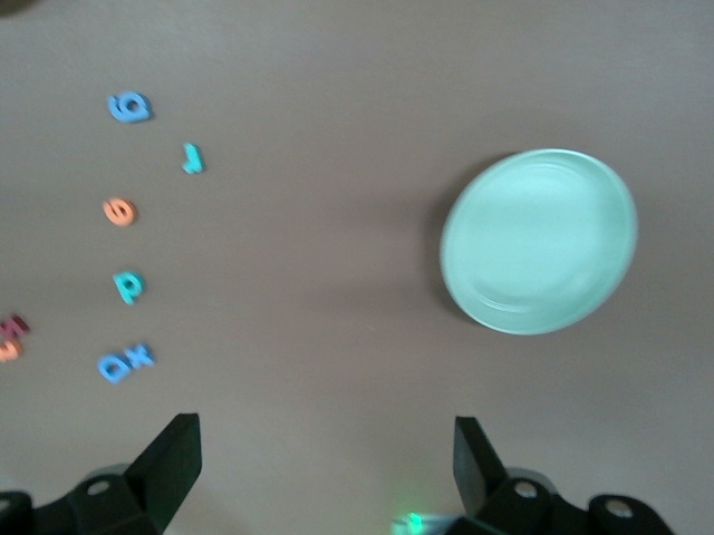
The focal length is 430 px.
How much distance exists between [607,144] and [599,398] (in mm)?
314

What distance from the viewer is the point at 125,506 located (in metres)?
0.100

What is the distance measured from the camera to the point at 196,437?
14.8cm

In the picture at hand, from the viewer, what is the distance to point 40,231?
1.427ft

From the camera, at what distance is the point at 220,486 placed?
0.568 metres

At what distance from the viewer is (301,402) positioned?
52.5 centimetres

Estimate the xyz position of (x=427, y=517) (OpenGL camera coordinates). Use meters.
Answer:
(0.096, -0.350, -0.603)

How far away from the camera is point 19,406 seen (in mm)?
509

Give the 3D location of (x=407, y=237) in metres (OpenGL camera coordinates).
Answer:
(0.050, 0.033, -0.454)

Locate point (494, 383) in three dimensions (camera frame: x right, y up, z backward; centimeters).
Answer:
(16.5, -14.0, -52.6)

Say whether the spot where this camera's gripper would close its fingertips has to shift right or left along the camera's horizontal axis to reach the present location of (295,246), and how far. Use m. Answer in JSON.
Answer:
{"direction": "left", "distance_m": 0.057}

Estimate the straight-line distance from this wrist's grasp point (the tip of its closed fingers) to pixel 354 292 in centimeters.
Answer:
31.3

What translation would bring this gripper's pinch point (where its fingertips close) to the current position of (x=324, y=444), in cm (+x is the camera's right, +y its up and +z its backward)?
(-3.5, -16.4, -38.5)

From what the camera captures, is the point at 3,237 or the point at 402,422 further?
the point at 402,422

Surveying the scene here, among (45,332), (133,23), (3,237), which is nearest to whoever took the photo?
(133,23)

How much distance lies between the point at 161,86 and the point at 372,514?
1.913 ft

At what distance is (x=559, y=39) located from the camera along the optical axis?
1.285 ft

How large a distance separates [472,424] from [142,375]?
1.550 feet

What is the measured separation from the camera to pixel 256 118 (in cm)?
40.6

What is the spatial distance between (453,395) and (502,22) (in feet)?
1.325

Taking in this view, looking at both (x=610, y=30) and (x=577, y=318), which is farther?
(x=577, y=318)

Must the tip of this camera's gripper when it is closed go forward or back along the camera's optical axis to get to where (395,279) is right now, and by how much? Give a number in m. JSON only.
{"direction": "forward", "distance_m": 0.307}

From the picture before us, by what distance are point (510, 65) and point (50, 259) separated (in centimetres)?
49.8

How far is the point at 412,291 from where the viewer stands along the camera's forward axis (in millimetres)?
477

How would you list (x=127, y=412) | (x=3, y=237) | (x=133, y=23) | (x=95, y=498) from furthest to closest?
(x=127, y=412) > (x=3, y=237) > (x=133, y=23) > (x=95, y=498)

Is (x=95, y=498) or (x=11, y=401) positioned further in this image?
(x=11, y=401)

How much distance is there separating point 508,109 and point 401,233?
158 mm
